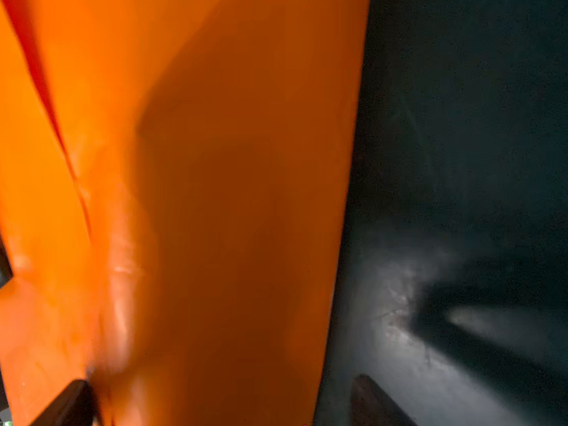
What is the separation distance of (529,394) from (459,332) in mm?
20

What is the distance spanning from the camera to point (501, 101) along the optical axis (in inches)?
3.78

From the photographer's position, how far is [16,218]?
0.307ft

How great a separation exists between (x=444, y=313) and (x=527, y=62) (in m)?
0.07

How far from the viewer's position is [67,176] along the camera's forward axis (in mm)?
67

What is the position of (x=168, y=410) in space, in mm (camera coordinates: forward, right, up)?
(83, -29, -46)

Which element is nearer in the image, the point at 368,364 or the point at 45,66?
the point at 45,66

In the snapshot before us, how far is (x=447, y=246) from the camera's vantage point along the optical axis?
110mm

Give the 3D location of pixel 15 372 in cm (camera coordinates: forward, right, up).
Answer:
(12.8, -11.4, -6.4)

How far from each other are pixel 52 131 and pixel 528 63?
0.11 meters

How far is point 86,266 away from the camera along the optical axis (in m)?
0.08

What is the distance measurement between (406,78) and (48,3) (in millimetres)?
93

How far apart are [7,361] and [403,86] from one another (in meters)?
0.18

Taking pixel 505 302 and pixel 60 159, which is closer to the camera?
pixel 60 159

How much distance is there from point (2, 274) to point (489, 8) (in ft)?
0.56

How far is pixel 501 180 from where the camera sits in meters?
0.10

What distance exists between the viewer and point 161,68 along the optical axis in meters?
0.06

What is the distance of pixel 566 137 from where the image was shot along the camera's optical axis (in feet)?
0.30

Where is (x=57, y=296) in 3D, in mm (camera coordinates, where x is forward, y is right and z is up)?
(90, -66, -23)

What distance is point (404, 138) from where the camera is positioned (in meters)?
0.11

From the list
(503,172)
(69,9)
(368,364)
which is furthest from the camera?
(368,364)

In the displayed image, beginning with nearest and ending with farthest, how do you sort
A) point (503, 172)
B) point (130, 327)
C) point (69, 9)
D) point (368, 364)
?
point (69, 9) < point (130, 327) < point (503, 172) < point (368, 364)

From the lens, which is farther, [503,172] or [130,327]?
[503,172]
